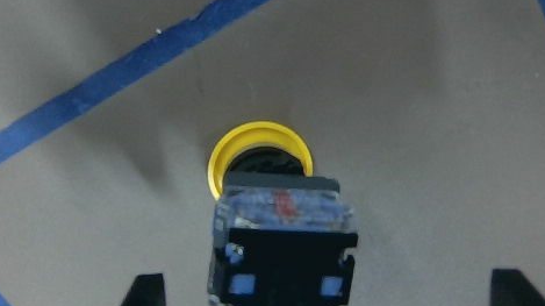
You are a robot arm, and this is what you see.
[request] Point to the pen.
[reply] This photo doesn't show any pen.
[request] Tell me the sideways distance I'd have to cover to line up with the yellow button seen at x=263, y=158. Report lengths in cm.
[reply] It's 1.9 centimeters to the left.
